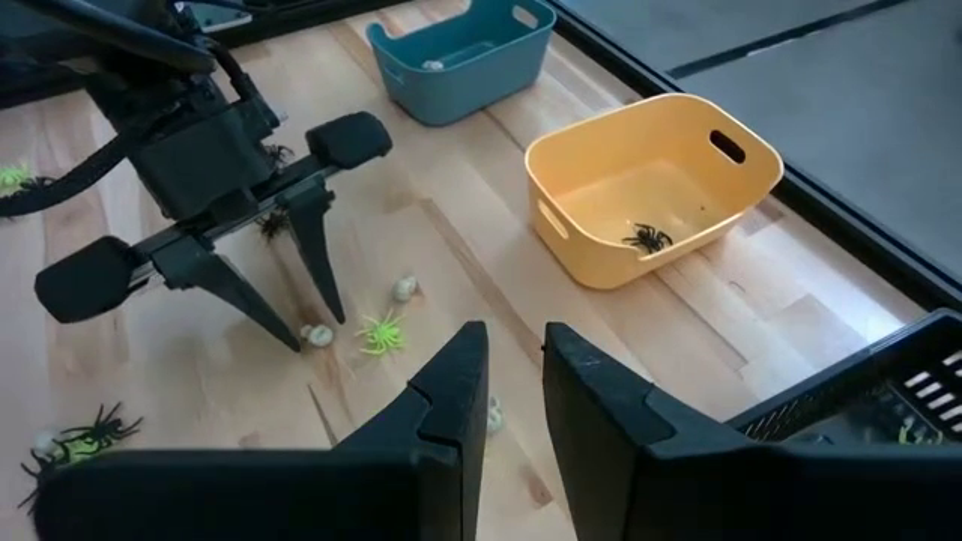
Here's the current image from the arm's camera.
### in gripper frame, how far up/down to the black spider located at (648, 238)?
Down: 4.6 cm.

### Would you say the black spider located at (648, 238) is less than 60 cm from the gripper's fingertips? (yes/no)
Yes.

